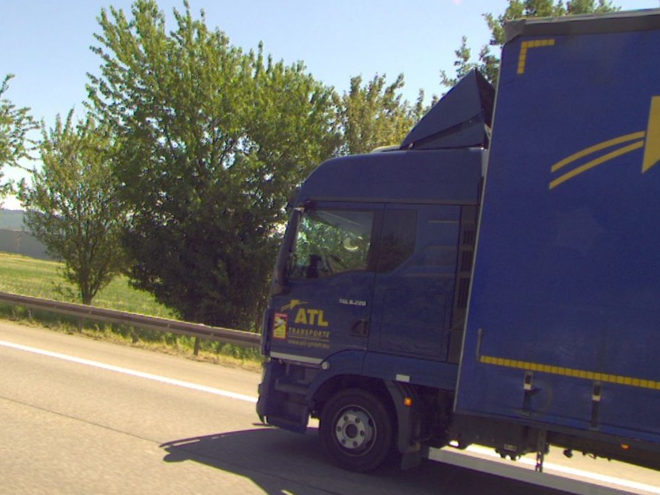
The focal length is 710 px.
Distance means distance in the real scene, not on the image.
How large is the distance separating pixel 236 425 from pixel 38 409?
2.23 metres

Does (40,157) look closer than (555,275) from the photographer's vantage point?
No

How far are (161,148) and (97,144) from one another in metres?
3.91

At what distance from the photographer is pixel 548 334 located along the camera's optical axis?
18.7 feet

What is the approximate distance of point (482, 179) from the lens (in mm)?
6410

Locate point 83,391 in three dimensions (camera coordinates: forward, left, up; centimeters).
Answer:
(912, 328, -184)

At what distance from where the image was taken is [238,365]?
15.8 m

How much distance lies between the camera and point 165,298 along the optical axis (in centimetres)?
2399

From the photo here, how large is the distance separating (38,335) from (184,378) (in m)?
6.28

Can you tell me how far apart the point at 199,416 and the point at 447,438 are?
3427 millimetres

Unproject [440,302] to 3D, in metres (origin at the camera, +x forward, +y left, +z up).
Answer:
(6.30, -0.98, -0.47)

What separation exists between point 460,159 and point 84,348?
10.7 m

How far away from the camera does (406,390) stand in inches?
250

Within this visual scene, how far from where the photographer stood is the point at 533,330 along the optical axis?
232 inches

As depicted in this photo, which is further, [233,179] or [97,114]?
[97,114]

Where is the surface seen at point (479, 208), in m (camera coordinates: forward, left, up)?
(6.34, -1.31, 0.32)

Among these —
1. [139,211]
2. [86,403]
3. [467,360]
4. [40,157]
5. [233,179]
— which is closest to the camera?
[467,360]

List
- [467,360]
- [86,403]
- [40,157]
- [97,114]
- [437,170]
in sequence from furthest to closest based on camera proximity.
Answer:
[40,157]
[97,114]
[86,403]
[437,170]
[467,360]

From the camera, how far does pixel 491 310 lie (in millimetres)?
6113

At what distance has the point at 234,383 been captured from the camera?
479 inches

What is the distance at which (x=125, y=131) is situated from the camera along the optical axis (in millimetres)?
23513

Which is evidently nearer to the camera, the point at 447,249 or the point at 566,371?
the point at 566,371

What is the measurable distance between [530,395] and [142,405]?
4.94 m
